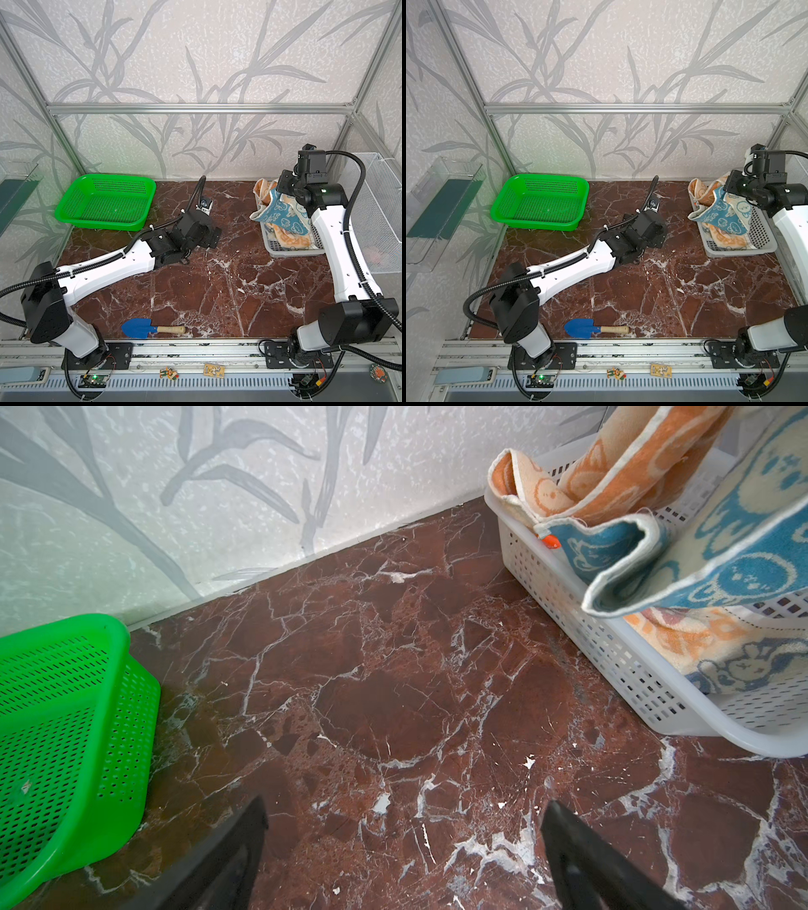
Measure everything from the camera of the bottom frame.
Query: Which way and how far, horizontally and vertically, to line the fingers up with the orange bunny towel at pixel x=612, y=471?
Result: Right 6.7 in / up 4.3 in
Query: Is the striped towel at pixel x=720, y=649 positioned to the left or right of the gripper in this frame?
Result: Right
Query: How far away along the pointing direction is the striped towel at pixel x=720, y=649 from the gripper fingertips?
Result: Around 7.5 in
